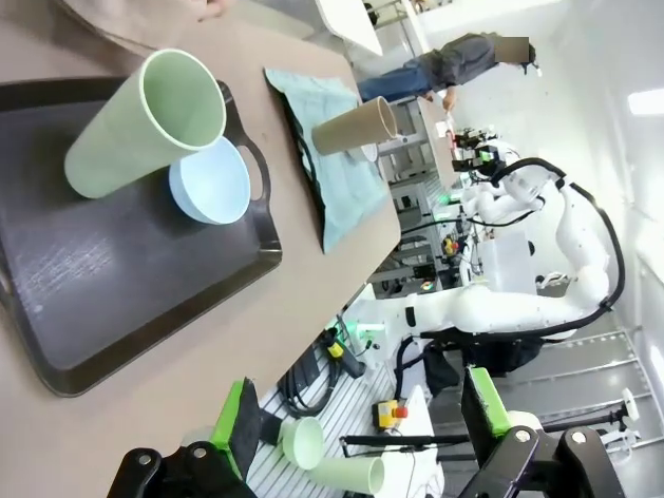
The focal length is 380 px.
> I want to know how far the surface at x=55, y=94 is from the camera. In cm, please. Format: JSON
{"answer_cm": 28.9}
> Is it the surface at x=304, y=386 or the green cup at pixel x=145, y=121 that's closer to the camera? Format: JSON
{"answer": "green cup at pixel x=145, y=121"}
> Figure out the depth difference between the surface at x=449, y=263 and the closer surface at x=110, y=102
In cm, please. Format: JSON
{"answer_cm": 234.5}
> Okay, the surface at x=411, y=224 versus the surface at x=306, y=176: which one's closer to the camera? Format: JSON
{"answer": "surface at x=306, y=176"}
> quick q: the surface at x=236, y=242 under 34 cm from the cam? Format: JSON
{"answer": false}
